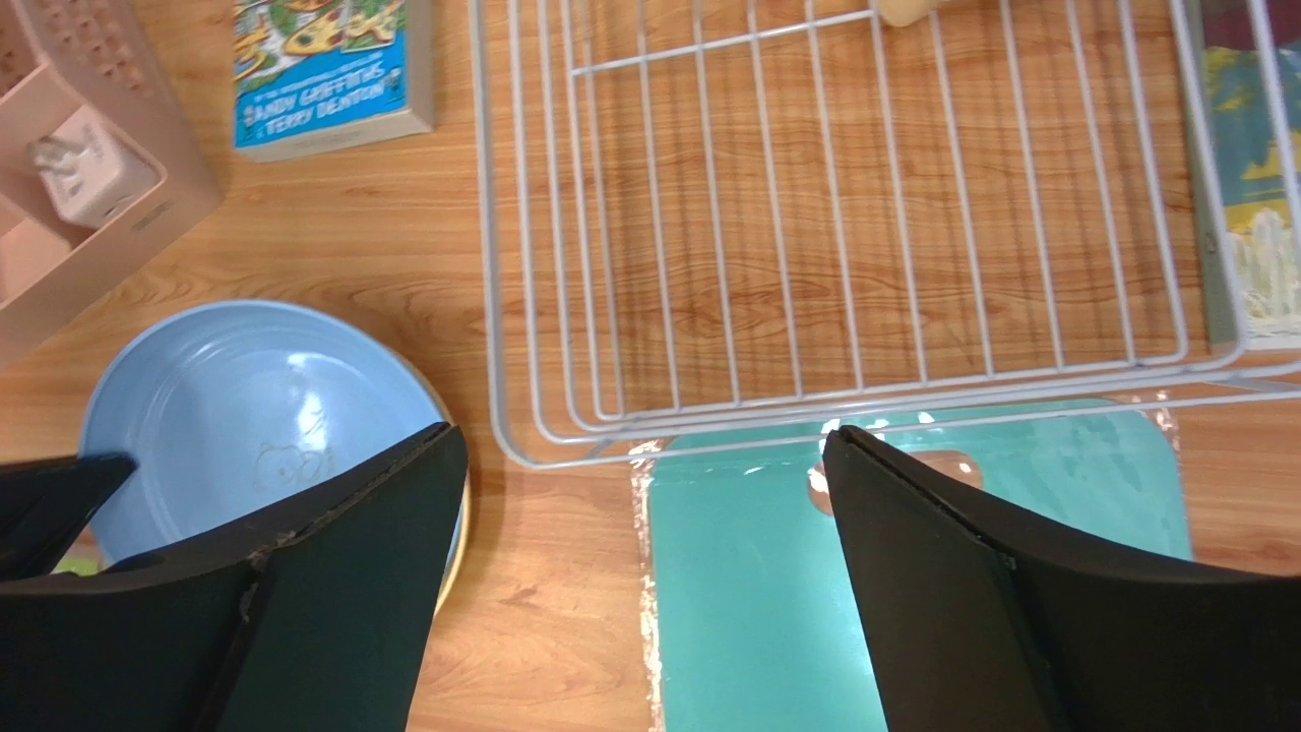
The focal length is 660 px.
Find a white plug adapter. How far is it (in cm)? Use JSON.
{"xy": [97, 176], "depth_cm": 38.3}
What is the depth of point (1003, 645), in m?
0.07
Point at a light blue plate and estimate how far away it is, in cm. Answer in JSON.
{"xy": [255, 394], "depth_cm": 37.2}
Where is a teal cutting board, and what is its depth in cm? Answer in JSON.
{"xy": [765, 662], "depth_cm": 33.5}
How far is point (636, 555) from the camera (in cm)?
35.5
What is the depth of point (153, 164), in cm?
39.5
